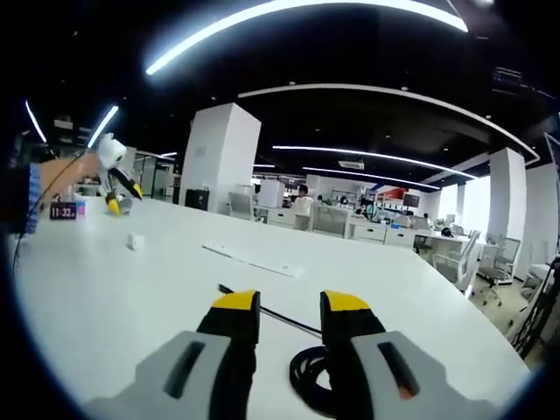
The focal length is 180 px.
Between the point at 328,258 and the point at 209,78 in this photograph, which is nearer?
the point at 328,258

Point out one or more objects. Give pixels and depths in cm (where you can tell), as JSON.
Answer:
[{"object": "cable", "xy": [309, 374]}, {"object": "adapter", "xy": [135, 241], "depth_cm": 36.8}, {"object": "table", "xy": [106, 298]}]

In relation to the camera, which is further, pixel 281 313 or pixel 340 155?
pixel 340 155

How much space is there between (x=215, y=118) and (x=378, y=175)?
14.797 feet

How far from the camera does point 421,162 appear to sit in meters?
4.093

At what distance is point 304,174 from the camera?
5173 millimetres

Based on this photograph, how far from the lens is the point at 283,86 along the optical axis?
7.972 feet

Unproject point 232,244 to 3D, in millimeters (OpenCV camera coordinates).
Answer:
(-183, 104, 581)

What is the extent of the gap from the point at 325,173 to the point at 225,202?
3.031 metres

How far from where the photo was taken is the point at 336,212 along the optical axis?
1.904 meters

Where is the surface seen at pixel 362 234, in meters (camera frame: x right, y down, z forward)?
(0.931, 0.267, 2.174)

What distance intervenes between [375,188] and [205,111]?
15.722 ft

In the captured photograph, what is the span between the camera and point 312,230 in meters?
2.110

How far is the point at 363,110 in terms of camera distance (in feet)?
9.089

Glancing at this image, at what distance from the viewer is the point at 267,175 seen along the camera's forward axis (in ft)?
17.268

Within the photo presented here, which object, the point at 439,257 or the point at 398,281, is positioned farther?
the point at 439,257

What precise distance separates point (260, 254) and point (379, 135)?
4.136 meters

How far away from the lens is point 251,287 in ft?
1.054
